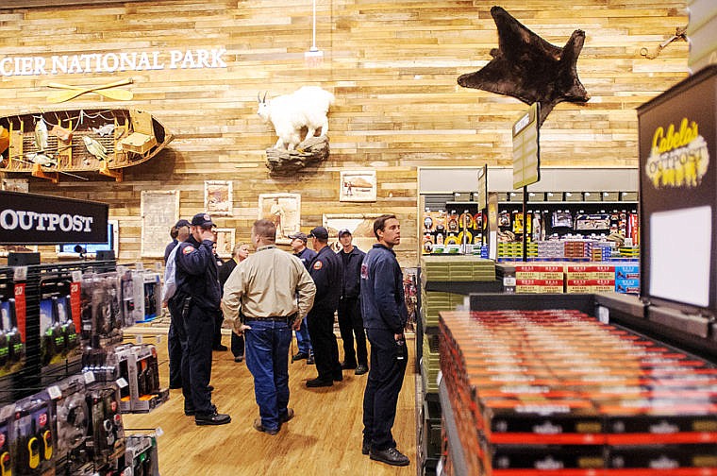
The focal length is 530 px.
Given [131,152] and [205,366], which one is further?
[131,152]

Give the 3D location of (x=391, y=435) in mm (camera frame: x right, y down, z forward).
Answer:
(246, 1450, 3861)

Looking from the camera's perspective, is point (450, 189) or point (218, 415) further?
point (450, 189)

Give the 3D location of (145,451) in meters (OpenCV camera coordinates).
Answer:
(-1.11, 1.12, 2.75)

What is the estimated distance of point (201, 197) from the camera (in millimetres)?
8781

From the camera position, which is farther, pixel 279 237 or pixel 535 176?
pixel 279 237

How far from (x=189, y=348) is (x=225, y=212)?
447 cm

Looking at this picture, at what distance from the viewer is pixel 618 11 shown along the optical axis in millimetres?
8383

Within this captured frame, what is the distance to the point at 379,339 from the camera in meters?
3.69

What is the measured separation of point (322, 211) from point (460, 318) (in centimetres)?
728

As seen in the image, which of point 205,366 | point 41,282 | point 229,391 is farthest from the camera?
point 229,391

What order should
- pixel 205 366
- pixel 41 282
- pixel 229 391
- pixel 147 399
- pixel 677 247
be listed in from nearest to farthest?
pixel 677 247 < pixel 41 282 < pixel 147 399 < pixel 205 366 < pixel 229 391

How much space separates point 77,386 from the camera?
2.19m

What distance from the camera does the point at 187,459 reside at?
3.74 metres

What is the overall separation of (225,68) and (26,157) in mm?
3559

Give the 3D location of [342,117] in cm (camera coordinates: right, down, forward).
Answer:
(-25, -196, 856)

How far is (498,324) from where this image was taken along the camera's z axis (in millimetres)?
1263

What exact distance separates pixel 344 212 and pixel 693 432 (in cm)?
796

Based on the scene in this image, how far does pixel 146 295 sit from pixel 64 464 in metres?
1.05

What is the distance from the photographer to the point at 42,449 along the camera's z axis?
6.25 feet

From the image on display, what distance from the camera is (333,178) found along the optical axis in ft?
28.1

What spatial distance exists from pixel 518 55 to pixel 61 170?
7740 mm

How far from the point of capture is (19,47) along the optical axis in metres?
9.28
